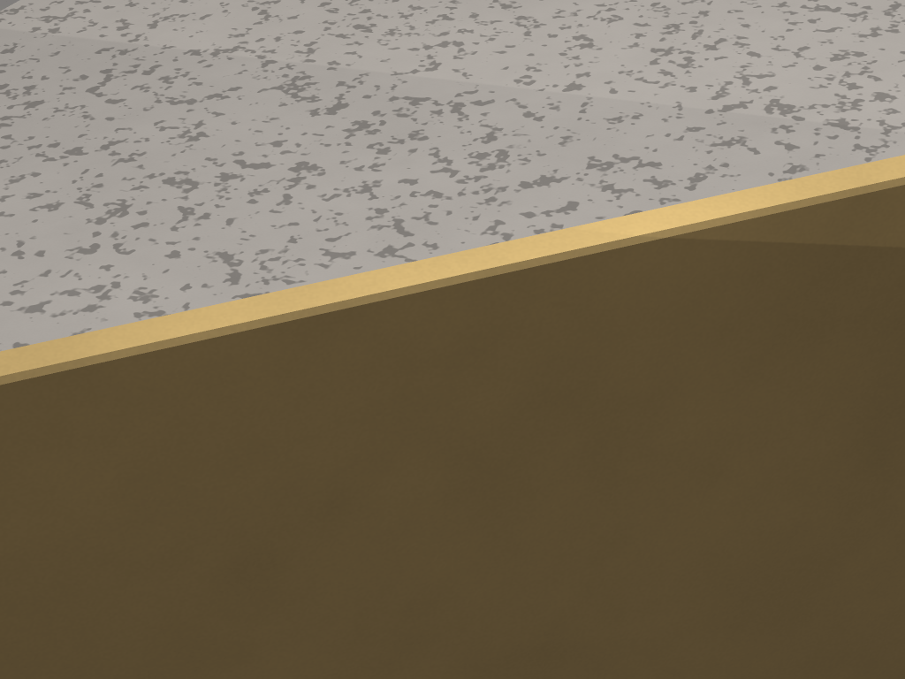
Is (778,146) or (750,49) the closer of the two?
(778,146)

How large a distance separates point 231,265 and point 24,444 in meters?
0.469

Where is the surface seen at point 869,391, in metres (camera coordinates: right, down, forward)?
(0.084, 0.010, 0.387)

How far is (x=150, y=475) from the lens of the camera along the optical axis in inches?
13.24

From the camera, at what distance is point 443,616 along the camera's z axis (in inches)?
15.33

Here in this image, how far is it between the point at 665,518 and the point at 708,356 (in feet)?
0.144

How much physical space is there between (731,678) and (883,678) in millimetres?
46

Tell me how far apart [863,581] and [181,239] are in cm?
44.6

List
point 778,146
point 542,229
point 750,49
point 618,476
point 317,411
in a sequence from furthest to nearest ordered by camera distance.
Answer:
point 750,49 > point 778,146 > point 542,229 > point 618,476 > point 317,411

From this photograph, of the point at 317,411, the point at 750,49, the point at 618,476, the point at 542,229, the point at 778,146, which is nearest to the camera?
the point at 317,411

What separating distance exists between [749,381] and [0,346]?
0.438 metres

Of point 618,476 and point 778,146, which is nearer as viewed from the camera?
point 618,476

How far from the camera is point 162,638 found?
365 millimetres

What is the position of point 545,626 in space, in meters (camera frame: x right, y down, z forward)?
(0.020, 0.061, 0.403)

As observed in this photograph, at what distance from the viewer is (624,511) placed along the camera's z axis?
0.386 meters

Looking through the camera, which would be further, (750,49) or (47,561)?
(750,49)

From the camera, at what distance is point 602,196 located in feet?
2.683

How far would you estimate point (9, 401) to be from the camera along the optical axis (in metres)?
0.315

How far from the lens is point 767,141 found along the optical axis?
855 mm

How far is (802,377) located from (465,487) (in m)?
0.071

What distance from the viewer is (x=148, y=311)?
2.488 ft

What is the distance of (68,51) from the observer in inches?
40.10

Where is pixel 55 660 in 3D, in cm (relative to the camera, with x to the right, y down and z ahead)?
(-7.5, 6.1, 36.0)
